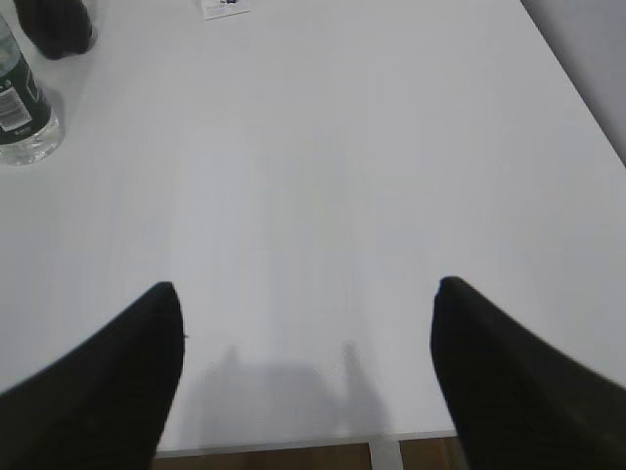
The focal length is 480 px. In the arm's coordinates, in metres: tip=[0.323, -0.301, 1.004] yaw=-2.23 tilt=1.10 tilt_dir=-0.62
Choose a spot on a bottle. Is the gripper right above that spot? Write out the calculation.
Bottle: at (31, 134)
Going straight down, the gripper lands at: (328, 466)
Error right in the image ≈ -0.203 m
Error up in the image ≈ 0.212 m
Image right, in the arm's axes = (cos(yaw), sin(yaw)) = (cos(-2.23), sin(-2.23)) = (-0.612, -0.790)
Image up, in the arm's axes = (-sin(yaw), cos(yaw)) = (0.790, -0.612)
Move = error right × image right + error up × image up = -0.203 × (-0.612, -0.790) + 0.212 × (0.790, -0.612) = (0.292, 0.031) m
Target = tip + move = (0.323, -0.301) + (0.292, 0.031) = (0.615, -0.270) m
Length of the move = √(0.292² + 0.031²) = 0.294 m
Lined up (within 0.02 m)? 0.294 ≥ 0.02, so no
